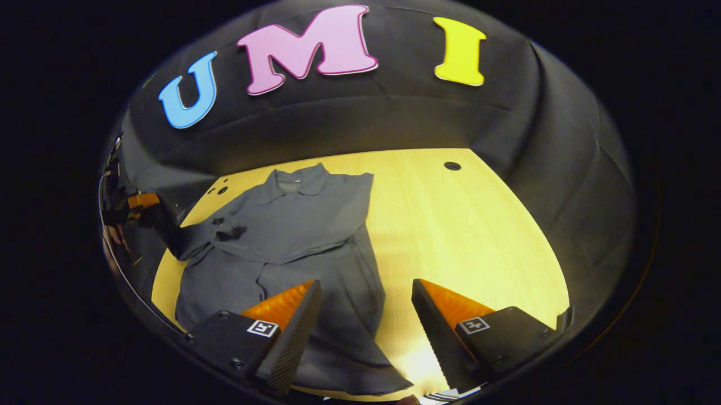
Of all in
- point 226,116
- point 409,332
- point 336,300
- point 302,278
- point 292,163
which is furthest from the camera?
point 292,163

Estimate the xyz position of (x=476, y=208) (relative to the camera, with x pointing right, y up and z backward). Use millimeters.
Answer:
(258, -3, -347)

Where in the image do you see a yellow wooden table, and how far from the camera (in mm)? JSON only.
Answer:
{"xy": [462, 225], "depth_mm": 319}

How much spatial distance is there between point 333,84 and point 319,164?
281 mm

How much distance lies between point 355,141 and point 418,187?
0.929 ft

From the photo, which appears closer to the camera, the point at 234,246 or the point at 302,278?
the point at 302,278

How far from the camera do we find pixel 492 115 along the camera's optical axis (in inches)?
16.42

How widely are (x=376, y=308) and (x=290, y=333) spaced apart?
19.1 centimetres

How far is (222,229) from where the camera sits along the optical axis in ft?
1.036

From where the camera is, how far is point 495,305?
7.18 inches

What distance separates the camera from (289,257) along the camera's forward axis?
301 millimetres

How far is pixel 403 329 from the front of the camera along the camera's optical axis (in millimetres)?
192

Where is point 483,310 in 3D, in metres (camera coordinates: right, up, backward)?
(0.074, -0.071, -0.073)

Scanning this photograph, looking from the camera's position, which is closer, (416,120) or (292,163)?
(416,120)

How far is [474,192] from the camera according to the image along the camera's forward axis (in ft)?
1.275

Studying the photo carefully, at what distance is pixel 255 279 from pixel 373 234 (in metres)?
0.247

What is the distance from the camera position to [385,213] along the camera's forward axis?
0.378 m

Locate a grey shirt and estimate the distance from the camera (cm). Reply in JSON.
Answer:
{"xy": [293, 236], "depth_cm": 34.2}

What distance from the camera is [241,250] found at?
0.318 meters
